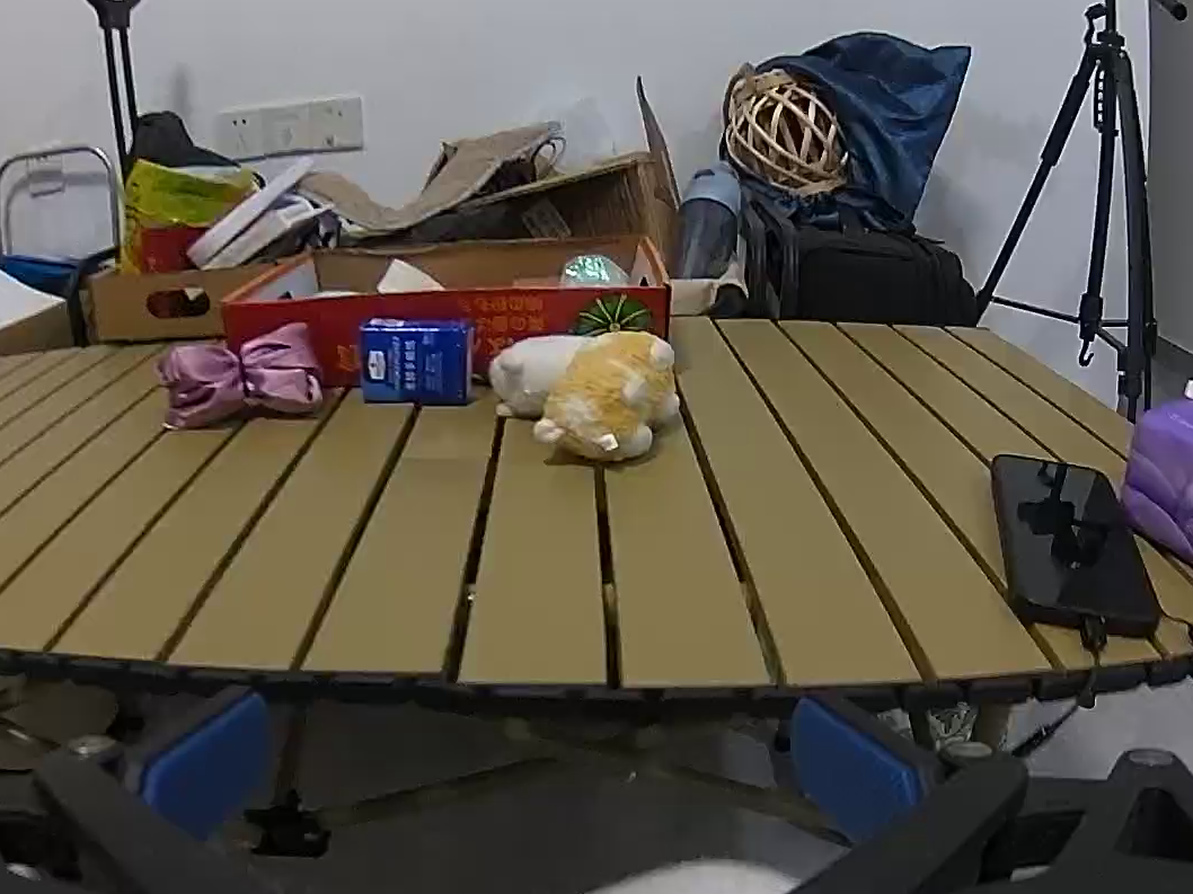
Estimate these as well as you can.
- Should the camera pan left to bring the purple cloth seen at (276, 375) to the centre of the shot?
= yes
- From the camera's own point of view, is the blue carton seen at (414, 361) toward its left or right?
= left
